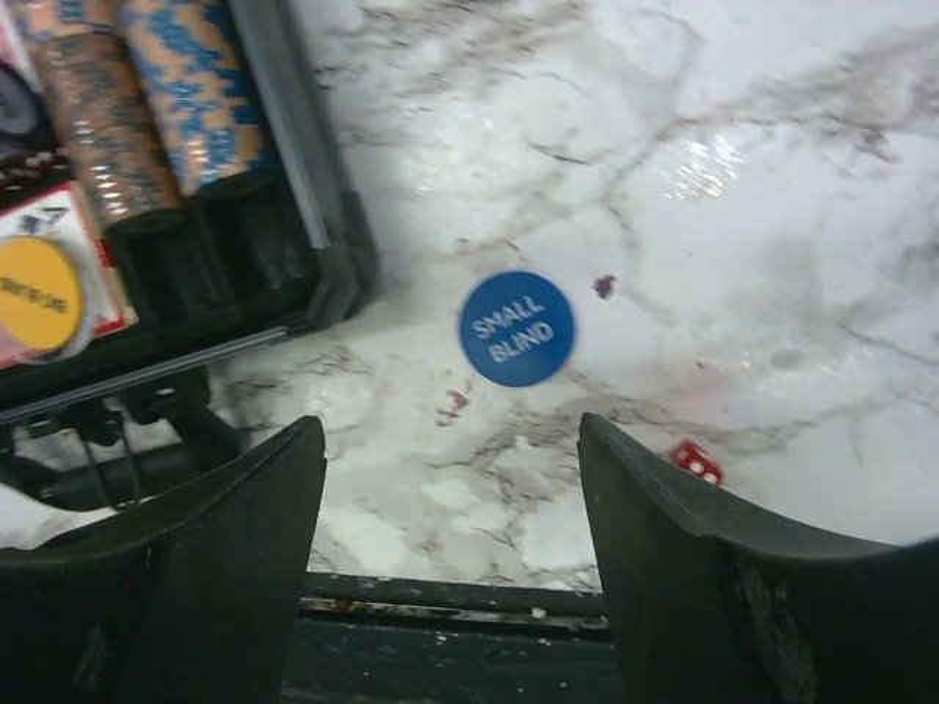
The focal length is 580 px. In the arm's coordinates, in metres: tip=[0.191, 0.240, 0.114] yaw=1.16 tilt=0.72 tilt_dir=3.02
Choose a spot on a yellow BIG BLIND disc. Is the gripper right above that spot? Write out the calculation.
Yellow BIG BLIND disc: at (40, 282)
Where the gripper would land: (518, 360)
Error right in the image ≈ -0.197 m
Error up in the image ≈ 0.036 m
Image right, in the arm's axes = (cos(yaw), sin(yaw)) = (cos(1.16), sin(1.16)) = (0.399, 0.917)
Image up, in the arm's axes = (-sin(yaw), cos(yaw)) = (-0.917, 0.399)
Move = error right * image right + error up * image up = -0.197 * (0.399, 0.917) + 0.036 * (-0.917, 0.399) = (-0.112, -0.166) m
Target = tip + move = (0.191, 0.240) + (-0.112, -0.166) = (0.079, 0.074) m
Distance to move = sqrt((-0.112)^2 + (-0.166)^2) = 0.200 m
Lined up (within 0.02 m)? 0.200 >= 0.02, so no
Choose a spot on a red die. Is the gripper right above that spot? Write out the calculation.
Red die: at (690, 455)
Where the gripper would land: (518, 360)
Error right in the image ≈ 0.070 m
Error up in the image ≈ -0.039 m
Image right, in the arm's axes = (cos(yaw), sin(yaw)) = (cos(1.16), sin(1.16)) = (0.399, 0.917)
Image up, in the arm's axes = (-sin(yaw), cos(yaw)) = (-0.917, 0.399)
Move = error right * image right + error up * image up = 0.070 * (0.399, 0.917) + (-0.039) * (-0.917, 0.399) = (0.064, 0.049) m
Target = tip + move = (0.191, 0.240) + (0.064, 0.049) = (0.255, 0.289) m
Distance to move = sqrt(0.064^2 + 0.049^2) = 0.081 m
Lined up (within 0.02 m)? 0.081 >= 0.02, so no
